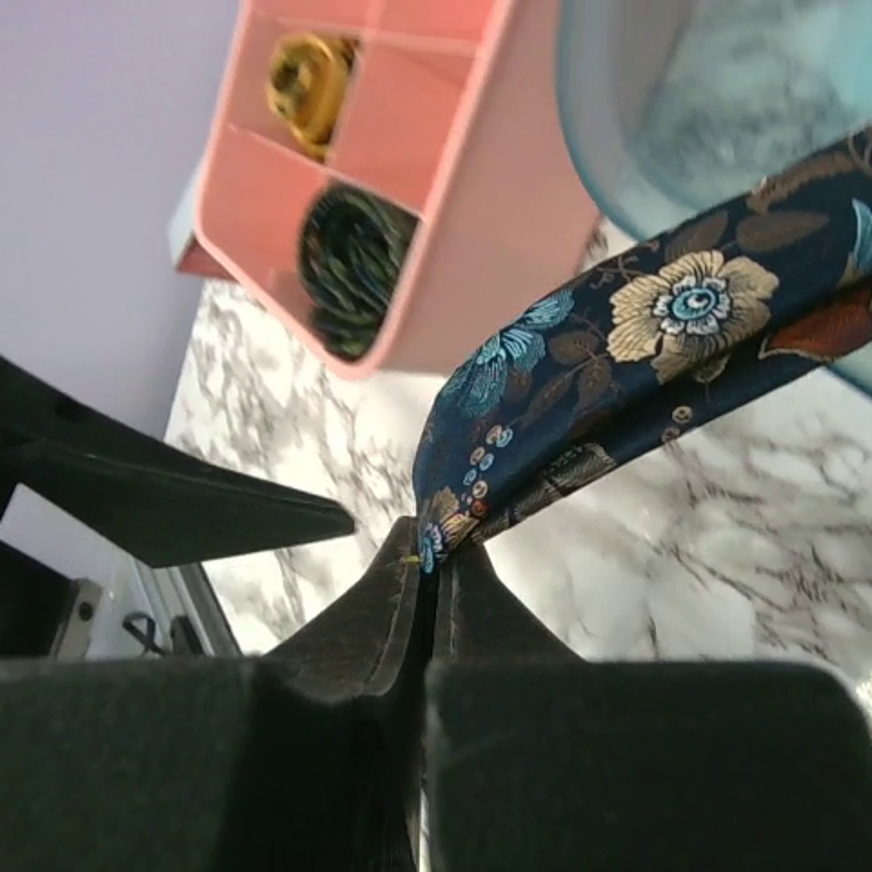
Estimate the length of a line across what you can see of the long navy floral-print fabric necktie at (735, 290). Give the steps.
Real size ≈ 2.8 cm
Opposite edges: (694, 220), (788, 380)
Size in the image = √((788 - 694)² + (380 - 220)²) = 186 px
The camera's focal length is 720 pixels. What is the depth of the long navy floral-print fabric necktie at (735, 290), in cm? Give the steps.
Distance from the camera = focal length · real size / size in the image = 720 · 2.8 / 186 = 10.8 cm
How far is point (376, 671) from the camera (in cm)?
7.4
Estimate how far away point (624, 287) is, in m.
0.110
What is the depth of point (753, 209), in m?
0.104
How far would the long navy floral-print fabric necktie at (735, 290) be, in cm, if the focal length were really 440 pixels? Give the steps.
Distance from the camera = focal length · real size / size in the image = 440 · 2.8 / 186 = 6.6 cm
